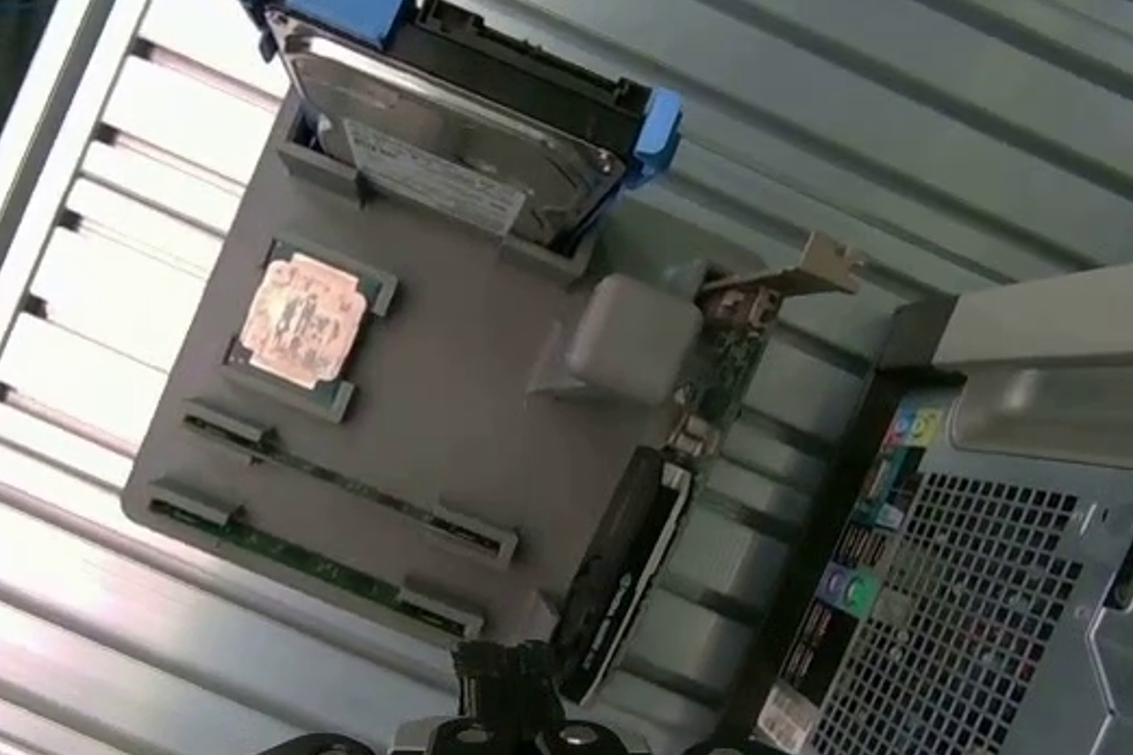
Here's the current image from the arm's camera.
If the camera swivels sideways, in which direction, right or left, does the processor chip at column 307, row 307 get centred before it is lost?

Left

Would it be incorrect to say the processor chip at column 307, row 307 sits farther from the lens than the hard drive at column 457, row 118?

No

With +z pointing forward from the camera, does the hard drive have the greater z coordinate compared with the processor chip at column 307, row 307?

No

